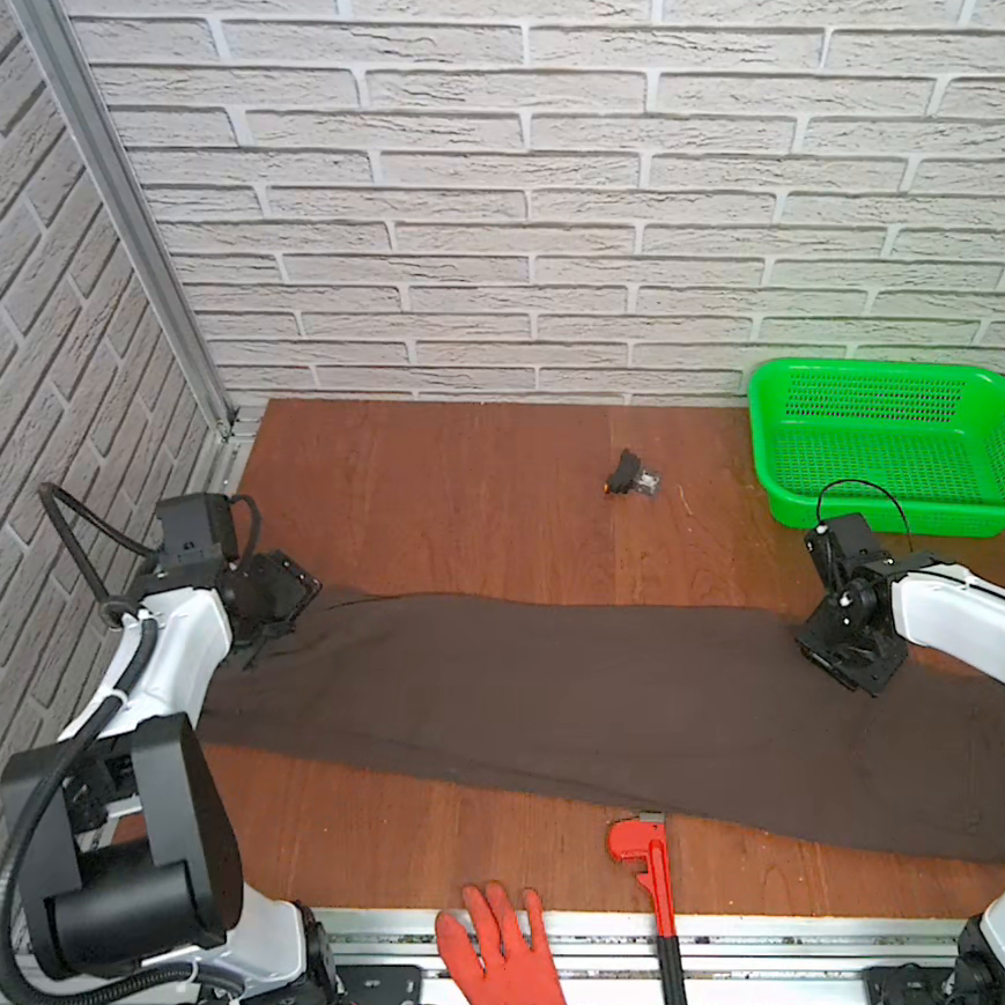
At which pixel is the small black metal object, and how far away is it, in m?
(628, 475), 1.155 m
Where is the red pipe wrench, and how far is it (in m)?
(638, 840), 0.842 m
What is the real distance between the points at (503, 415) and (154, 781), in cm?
85.6
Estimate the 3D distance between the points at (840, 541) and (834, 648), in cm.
12.5
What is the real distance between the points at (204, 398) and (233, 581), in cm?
66.7
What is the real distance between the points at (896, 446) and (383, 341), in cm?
75.5
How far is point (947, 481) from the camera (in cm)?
117.8
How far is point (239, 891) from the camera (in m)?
0.473
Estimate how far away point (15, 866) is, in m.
0.395
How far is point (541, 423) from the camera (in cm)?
124.6
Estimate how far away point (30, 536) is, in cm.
84.0
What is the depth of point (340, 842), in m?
0.861
